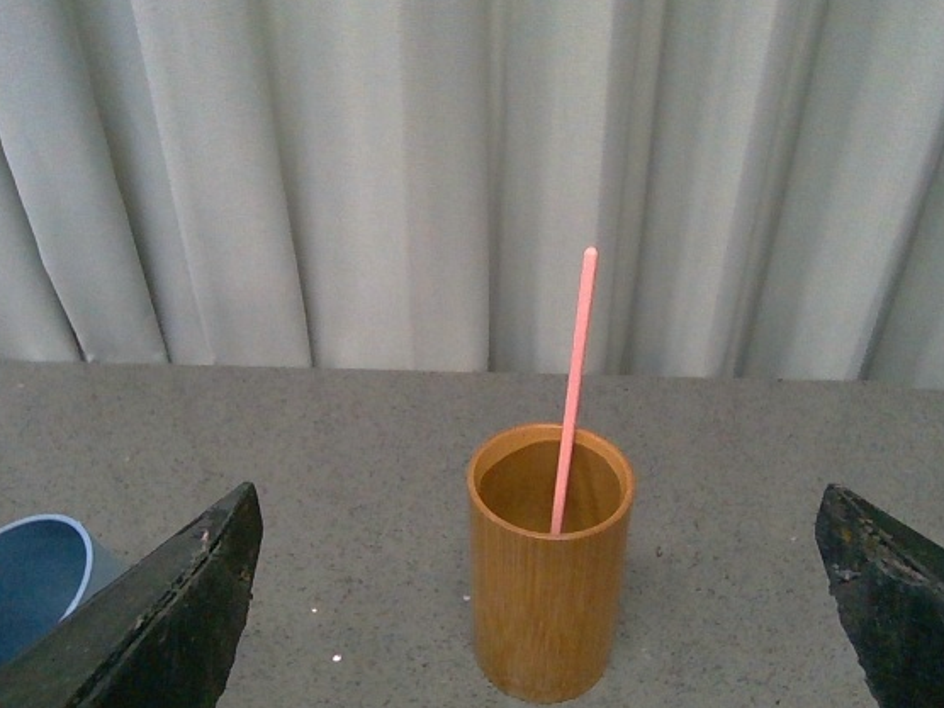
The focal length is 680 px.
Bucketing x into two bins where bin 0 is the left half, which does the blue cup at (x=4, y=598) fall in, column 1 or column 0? column 0
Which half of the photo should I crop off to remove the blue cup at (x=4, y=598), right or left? left
